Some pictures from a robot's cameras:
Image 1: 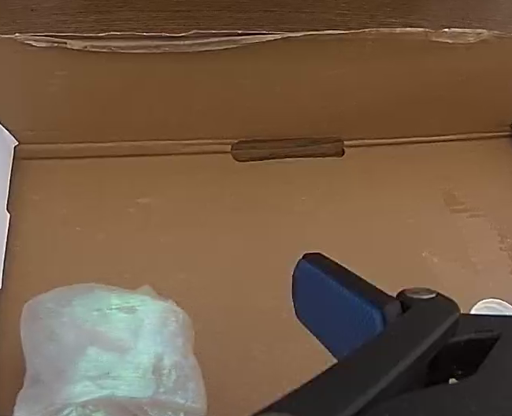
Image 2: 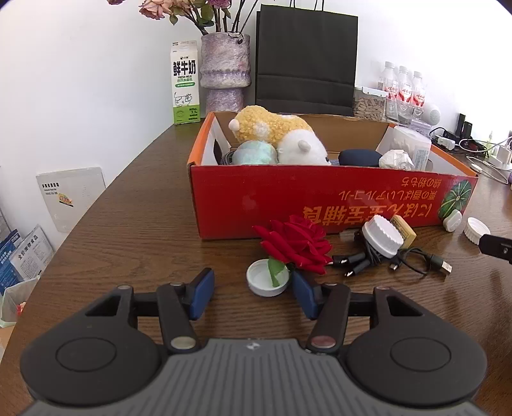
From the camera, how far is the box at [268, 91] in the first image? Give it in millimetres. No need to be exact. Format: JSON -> {"answer_mm": 262}
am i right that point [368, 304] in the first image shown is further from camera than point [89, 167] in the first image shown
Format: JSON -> {"answer": false}
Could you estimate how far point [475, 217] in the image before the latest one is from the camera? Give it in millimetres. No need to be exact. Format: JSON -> {"answer_mm": 283}
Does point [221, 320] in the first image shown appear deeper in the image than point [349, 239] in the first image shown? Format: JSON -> {"answer": false}
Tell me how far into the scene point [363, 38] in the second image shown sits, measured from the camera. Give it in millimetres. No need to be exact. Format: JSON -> {"answer_mm": 517}
